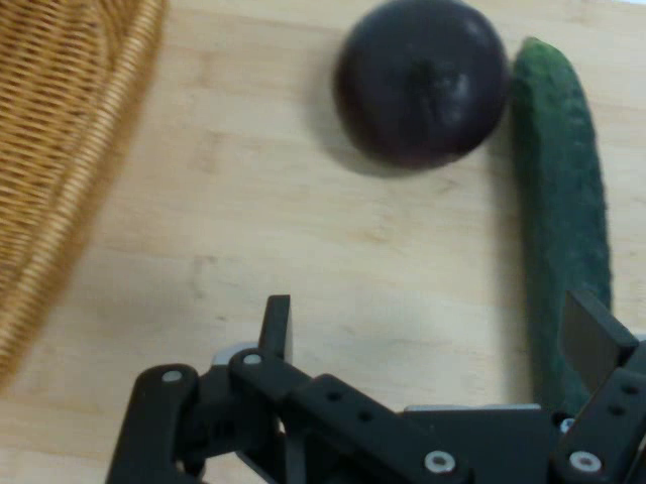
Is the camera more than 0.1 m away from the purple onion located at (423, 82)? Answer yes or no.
Yes.
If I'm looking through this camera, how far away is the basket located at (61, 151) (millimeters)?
314
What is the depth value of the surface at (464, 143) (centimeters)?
28.5
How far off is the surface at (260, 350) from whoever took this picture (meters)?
0.140
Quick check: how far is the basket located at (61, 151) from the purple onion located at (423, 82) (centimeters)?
18.4
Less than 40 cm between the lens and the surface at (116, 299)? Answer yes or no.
Yes.
